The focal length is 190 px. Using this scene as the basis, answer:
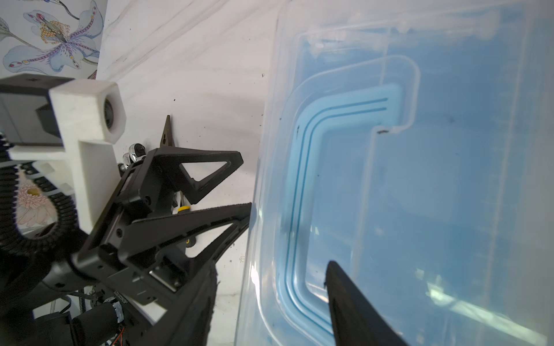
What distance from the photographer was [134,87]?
1.354 feet

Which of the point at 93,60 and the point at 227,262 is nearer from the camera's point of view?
the point at 227,262

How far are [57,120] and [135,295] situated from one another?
4.41 inches

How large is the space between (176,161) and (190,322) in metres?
0.146

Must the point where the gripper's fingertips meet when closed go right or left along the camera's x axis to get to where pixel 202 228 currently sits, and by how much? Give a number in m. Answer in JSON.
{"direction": "left", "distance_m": 0.044}

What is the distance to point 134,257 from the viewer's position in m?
0.115

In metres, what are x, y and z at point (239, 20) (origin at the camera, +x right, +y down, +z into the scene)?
(-0.046, -0.204, 0.295)

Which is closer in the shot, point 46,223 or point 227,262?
point 46,223

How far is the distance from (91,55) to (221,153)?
0.599m

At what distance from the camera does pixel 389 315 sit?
19.1 centimetres

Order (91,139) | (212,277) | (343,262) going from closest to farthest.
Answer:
(212,277)
(91,139)
(343,262)

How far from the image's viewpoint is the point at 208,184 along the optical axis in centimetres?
20.8

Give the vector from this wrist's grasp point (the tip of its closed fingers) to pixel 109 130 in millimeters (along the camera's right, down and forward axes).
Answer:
(-98, -70, 26)

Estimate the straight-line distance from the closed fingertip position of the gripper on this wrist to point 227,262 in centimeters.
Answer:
21.9

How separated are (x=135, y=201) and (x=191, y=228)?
53 millimetres

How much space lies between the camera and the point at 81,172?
115 mm

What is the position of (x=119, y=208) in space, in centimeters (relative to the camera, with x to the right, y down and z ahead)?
(-11.0, 3.1, 14.3)

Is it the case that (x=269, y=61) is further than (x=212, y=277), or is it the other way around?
(x=269, y=61)

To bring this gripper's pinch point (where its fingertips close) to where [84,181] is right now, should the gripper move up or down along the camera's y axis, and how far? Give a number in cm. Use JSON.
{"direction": "up", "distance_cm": 4.0}

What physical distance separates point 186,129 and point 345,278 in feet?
1.065

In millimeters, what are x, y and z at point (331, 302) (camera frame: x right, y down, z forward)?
(28, 59, 88)

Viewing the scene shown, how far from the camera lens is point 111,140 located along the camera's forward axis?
12.1 cm

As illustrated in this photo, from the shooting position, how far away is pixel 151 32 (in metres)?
0.395

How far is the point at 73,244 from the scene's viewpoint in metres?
0.139

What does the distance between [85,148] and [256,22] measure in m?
0.263

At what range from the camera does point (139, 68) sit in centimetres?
40.6

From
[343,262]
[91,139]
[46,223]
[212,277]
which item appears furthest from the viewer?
[343,262]
